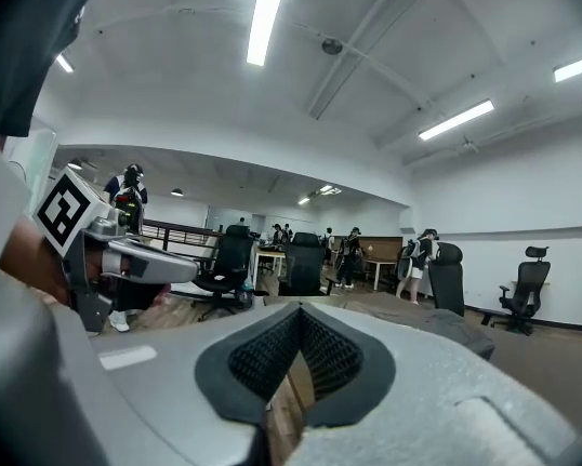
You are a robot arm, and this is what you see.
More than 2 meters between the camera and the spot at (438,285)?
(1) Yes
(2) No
2
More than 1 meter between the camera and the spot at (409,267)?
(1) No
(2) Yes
2
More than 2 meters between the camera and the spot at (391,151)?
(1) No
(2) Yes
2
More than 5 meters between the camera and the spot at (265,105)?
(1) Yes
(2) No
2
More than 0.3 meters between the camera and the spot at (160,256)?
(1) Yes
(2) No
2
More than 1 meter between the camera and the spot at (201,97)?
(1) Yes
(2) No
1
